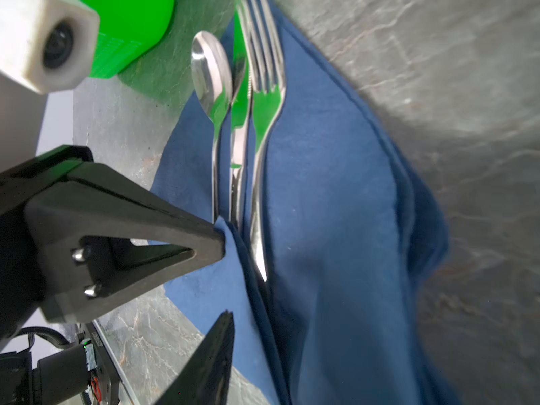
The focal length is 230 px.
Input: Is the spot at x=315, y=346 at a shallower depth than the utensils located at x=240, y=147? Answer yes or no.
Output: Yes
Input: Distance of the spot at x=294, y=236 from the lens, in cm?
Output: 10.5 centimeters
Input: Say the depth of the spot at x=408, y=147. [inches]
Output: 3.0 inches
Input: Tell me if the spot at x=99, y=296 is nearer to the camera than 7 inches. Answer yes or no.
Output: Yes
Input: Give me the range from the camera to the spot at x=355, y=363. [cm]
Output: 8.6 centimeters
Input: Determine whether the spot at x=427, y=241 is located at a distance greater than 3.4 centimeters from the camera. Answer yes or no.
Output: Yes
